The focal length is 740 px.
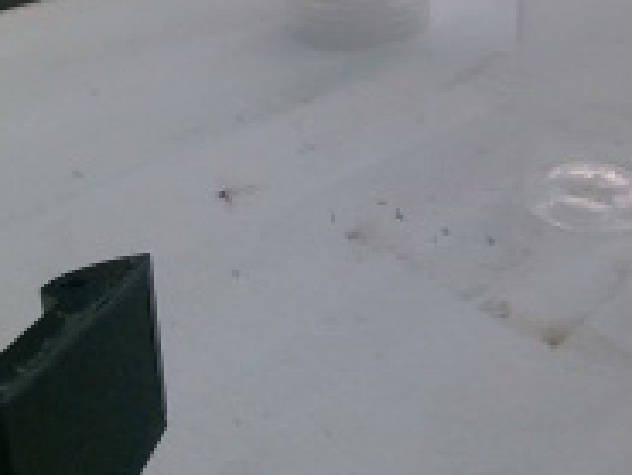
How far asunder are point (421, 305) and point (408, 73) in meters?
0.16

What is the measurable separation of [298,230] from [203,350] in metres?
0.06

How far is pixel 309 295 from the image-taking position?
0.676 feet

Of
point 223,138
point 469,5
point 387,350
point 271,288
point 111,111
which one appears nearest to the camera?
point 387,350

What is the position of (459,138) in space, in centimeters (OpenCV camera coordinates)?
(5.4, -3.7, 27.6)

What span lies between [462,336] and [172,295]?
81 mm

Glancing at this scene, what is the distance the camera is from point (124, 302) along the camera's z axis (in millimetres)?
95

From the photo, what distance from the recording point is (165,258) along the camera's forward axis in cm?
22.6

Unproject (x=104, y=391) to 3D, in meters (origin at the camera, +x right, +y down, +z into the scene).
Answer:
(-0.024, 0.018, 0.088)

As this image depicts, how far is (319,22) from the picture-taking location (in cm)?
35.3

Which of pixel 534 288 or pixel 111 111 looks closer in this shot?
pixel 534 288

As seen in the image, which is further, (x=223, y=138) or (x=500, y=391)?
(x=223, y=138)

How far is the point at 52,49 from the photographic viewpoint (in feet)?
1.25

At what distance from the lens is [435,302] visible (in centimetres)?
19.9

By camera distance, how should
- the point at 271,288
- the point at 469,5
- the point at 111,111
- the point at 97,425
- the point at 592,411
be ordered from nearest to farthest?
the point at 97,425 → the point at 592,411 → the point at 271,288 → the point at 111,111 → the point at 469,5

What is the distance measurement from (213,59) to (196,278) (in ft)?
0.56

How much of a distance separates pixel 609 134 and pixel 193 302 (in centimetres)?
12.7

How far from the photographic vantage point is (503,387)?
17.1 cm

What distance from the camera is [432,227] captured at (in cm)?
22.9

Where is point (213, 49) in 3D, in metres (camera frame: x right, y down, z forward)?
(-0.048, -0.090, 0.369)

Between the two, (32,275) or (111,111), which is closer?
(32,275)

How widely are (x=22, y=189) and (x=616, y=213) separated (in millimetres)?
198

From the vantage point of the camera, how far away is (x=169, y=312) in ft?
0.67
